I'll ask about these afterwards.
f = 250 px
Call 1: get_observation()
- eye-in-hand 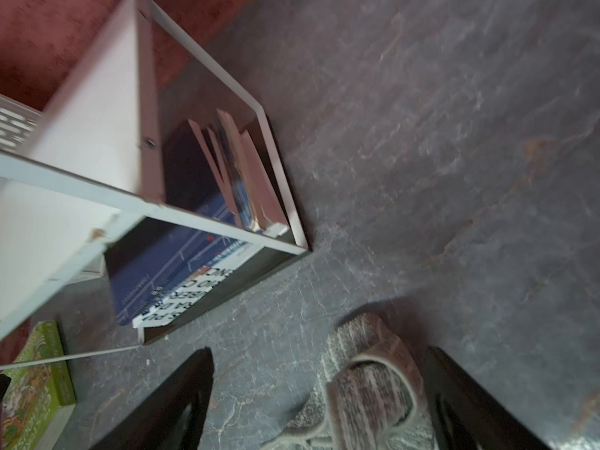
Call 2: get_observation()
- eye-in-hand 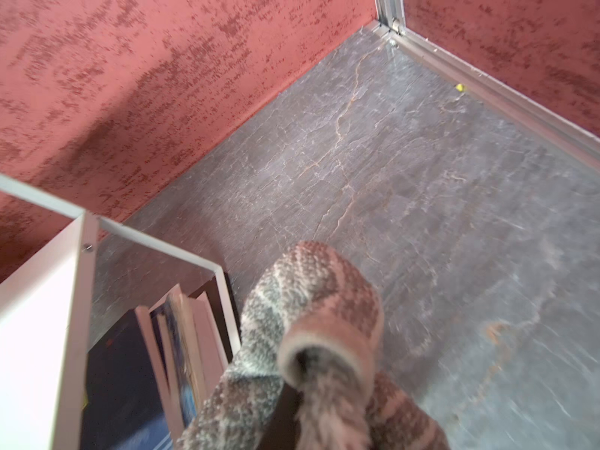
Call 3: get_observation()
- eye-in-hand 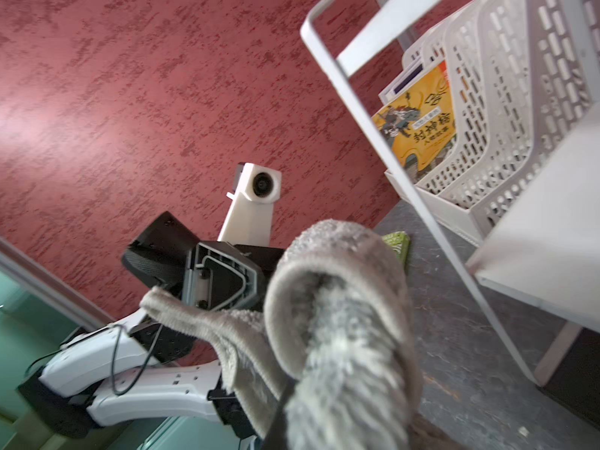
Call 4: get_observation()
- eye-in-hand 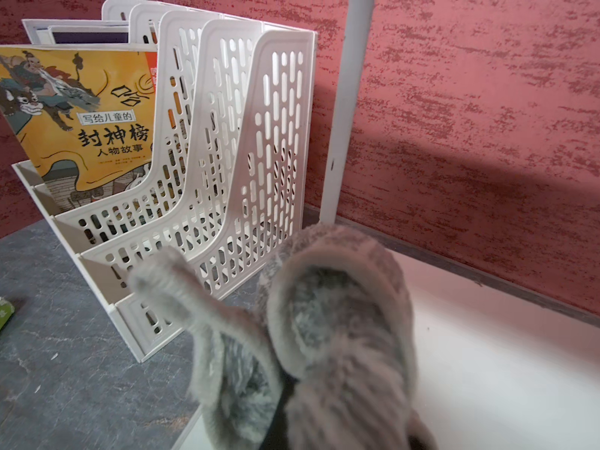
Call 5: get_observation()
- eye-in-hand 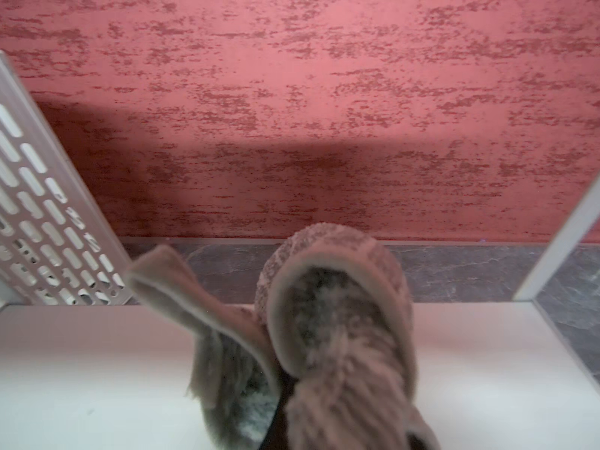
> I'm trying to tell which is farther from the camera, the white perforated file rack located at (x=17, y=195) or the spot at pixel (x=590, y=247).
the spot at pixel (x=590, y=247)
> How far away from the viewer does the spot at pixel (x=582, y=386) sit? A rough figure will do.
roughly 100mm
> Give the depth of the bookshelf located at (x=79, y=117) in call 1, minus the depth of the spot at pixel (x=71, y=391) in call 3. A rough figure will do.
-157mm
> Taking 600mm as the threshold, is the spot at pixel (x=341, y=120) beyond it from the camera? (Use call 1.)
nope
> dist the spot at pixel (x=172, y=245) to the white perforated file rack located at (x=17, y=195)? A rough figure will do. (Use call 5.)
roughly 222mm
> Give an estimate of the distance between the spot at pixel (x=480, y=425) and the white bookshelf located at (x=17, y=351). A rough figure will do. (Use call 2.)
roughly 326mm
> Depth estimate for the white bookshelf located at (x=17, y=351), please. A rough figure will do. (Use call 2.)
roughly 177mm
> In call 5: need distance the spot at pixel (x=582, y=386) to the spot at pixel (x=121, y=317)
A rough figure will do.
roughly 217mm
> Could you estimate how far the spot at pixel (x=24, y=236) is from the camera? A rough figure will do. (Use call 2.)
roughly 526mm
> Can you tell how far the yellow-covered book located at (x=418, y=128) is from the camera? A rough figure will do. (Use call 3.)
roughly 504mm
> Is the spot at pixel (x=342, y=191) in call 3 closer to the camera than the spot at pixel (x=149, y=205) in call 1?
nope
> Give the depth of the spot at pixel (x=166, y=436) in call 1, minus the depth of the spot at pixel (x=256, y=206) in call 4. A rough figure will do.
-235mm
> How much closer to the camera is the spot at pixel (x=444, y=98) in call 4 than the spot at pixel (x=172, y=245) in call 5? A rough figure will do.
119mm
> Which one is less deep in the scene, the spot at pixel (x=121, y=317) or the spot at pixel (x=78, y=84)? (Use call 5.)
the spot at pixel (x=121, y=317)
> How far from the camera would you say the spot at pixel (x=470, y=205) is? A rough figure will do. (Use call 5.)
roughly 396mm
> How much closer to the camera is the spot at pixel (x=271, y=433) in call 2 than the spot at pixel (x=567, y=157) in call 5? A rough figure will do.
275mm
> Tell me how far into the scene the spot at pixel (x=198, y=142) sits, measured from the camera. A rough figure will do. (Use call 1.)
roughly 272mm
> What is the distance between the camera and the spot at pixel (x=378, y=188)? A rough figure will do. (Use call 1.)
roughly 246mm
